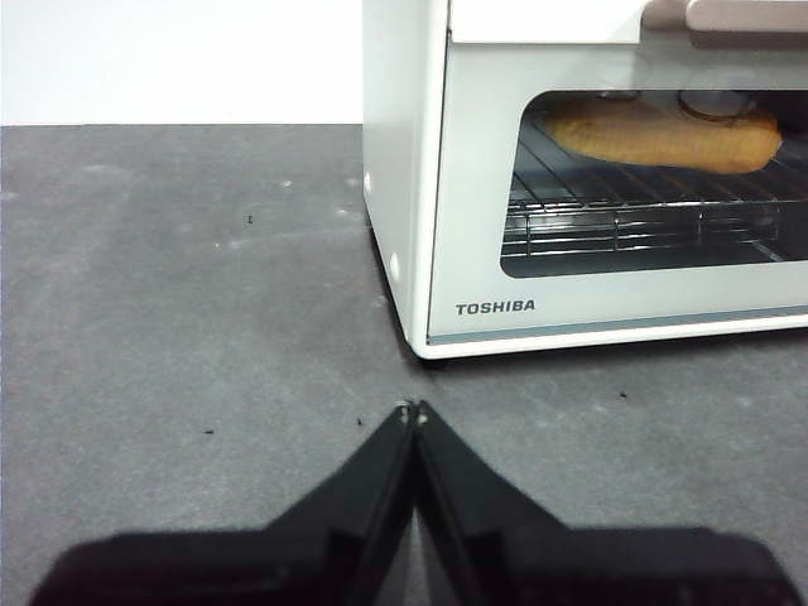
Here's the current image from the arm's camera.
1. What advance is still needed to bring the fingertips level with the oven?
143 mm
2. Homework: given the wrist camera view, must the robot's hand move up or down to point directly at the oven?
up
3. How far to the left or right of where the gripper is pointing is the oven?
37 mm right
